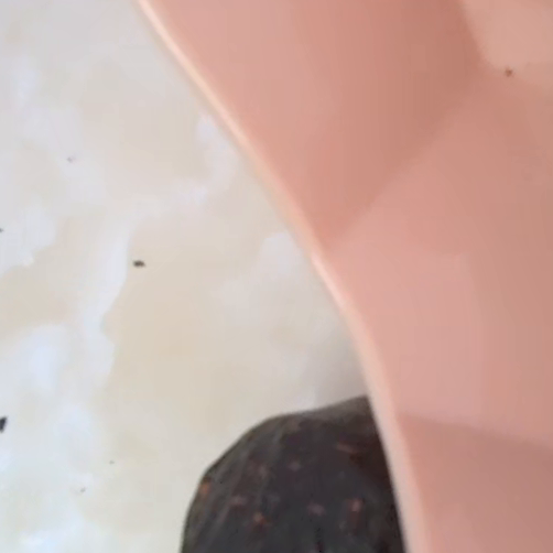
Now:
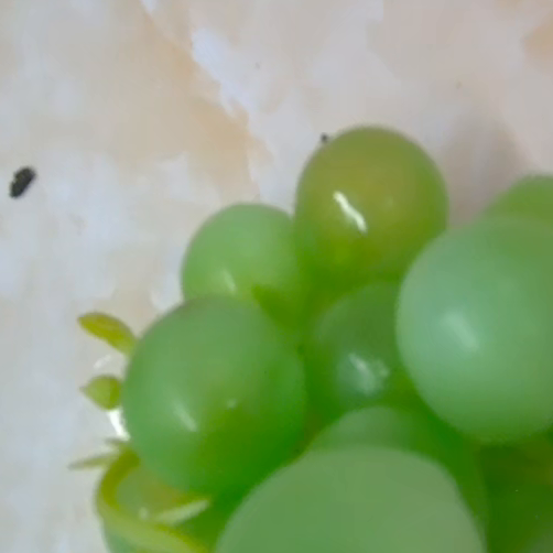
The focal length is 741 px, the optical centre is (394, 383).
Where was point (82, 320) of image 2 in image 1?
out of view
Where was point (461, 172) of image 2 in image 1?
out of view
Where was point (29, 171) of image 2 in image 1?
out of view
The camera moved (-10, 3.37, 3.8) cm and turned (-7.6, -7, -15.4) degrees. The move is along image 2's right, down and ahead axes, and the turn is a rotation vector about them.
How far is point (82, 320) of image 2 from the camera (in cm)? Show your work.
Same point in image 1: out of view, so can't triangulate
Estimated depth ≈ 12.0 cm
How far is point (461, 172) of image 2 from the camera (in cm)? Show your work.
Same point in image 1: out of view, so can't triangulate
Estimated depth ≈ 11.0 cm
